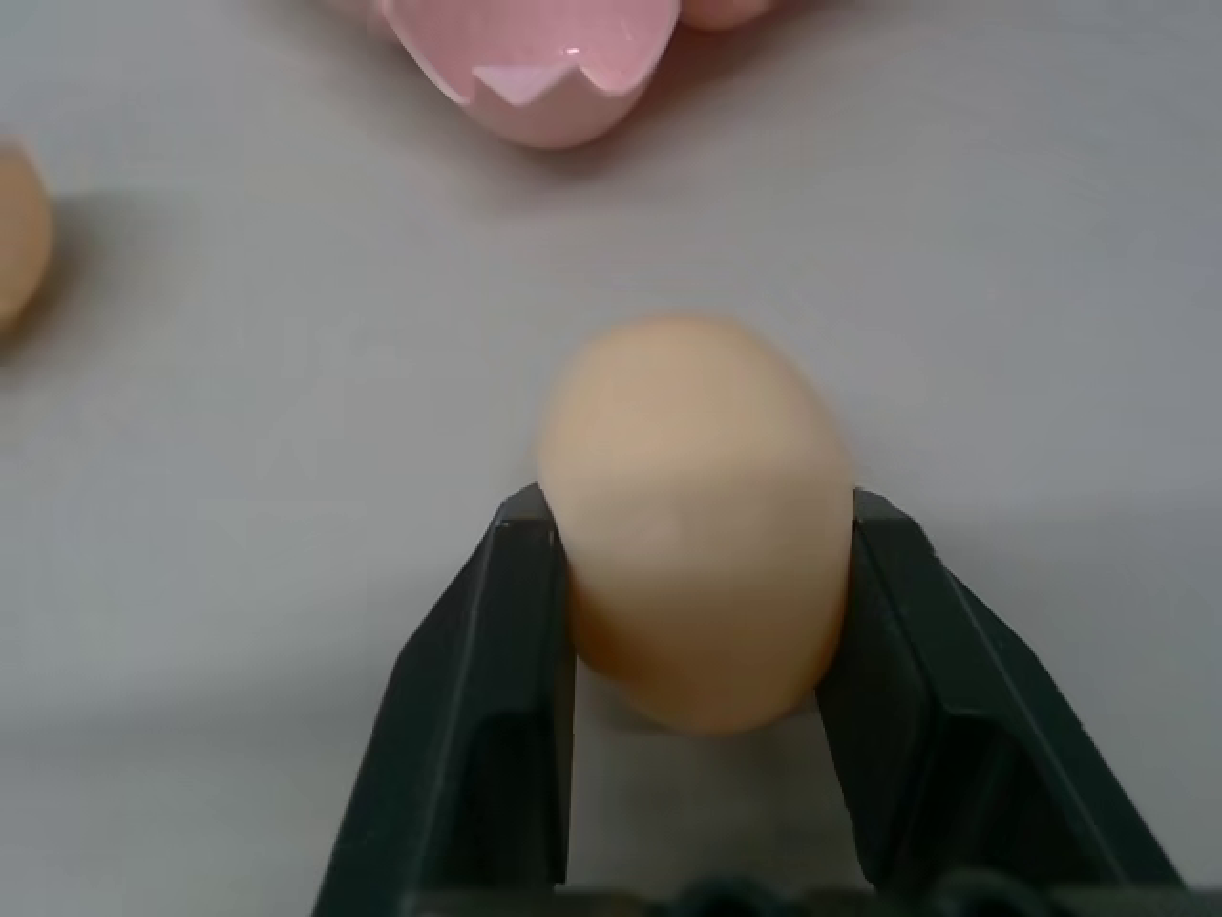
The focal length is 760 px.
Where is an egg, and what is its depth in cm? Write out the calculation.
Position in the image: (697, 472)
Edges: (566, 552), (851, 491)
Size in pixels = sqrt((851 - 566)^2 + (552 - 491)^2) = 291 px
Physical size: about 3.1 cm
Depth = focal length * physical size / size in pixels = 760 * 3.1 / 291 = 8.1 cm
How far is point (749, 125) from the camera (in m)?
0.151
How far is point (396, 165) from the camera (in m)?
0.149
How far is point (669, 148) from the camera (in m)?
0.148
